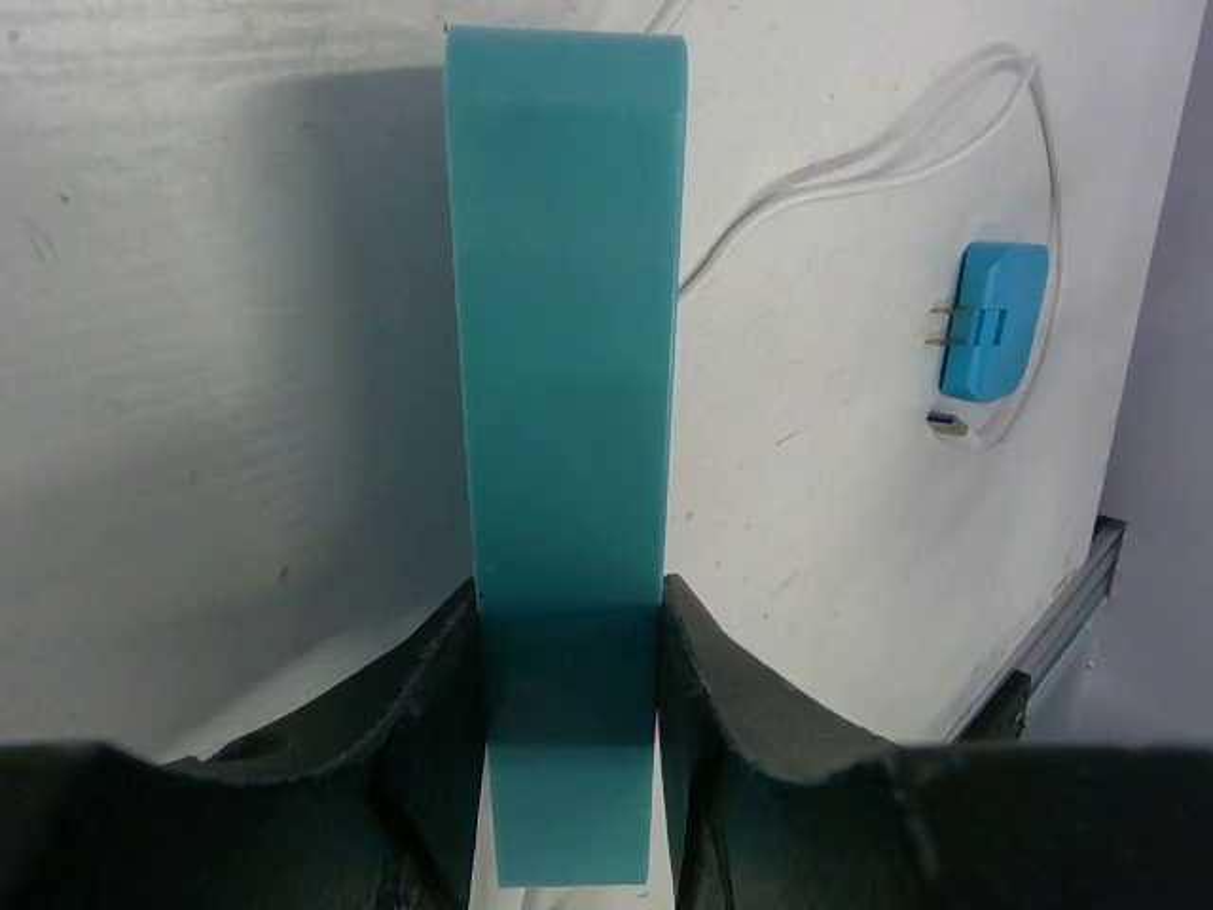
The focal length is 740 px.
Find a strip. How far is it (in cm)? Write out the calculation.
Pixel: (565, 380)
Endpoints: (467, 455), (668, 455)
Size in the image = 668 - 467 = 201 px
Real size ~ 3.0 cm
Depth = focal length * real size / size in the image = 740 * 3.0 / 201 = 11.0 cm
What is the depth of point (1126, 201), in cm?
41.3
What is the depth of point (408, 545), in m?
0.155
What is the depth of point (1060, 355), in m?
0.406
